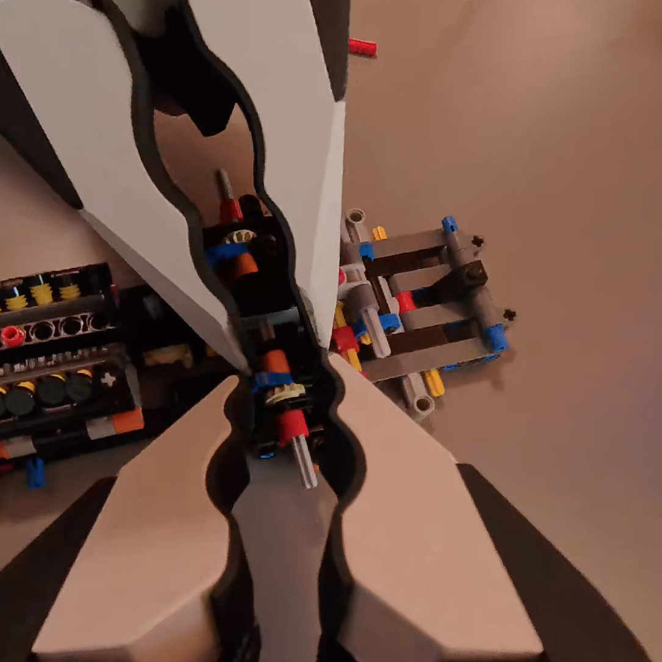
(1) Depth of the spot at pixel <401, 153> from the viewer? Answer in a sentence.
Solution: The spot at pixel <401, 153> lies at roughly 24.4 centimeters from the camera.
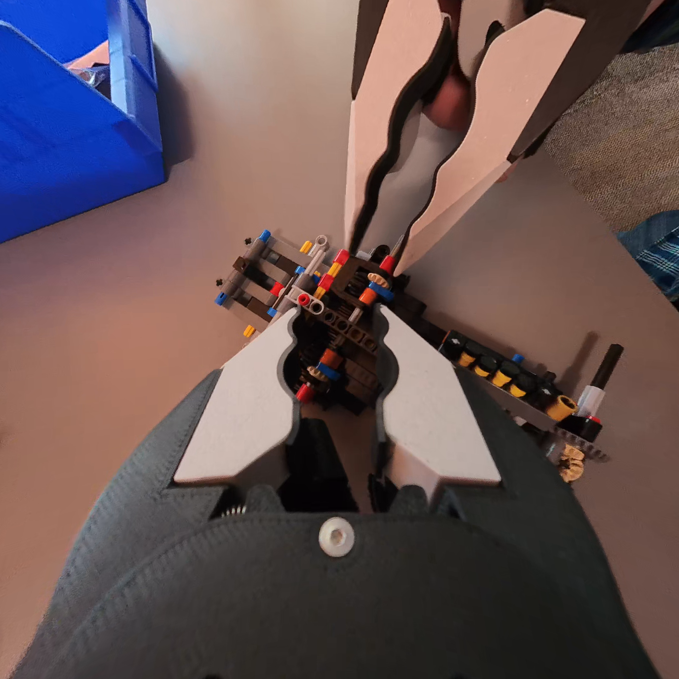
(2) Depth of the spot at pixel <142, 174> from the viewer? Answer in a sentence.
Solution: The spot at pixel <142, 174> lies at roughly 21.2 centimeters from the camera.
